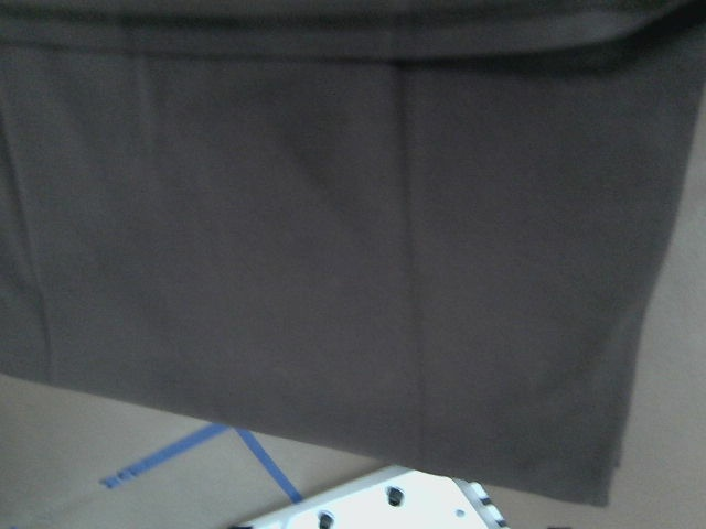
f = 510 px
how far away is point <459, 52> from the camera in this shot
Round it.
Approx. 0.25 m.

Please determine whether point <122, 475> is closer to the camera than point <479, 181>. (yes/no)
No.

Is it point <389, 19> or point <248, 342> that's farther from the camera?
Point <248, 342>.

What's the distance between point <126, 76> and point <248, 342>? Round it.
Approx. 0.18 m.

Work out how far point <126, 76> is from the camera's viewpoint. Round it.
Approx. 0.29 m.

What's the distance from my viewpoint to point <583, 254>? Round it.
Approx. 0.27 m.

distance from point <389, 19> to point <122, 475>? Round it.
Approx. 0.39 m.

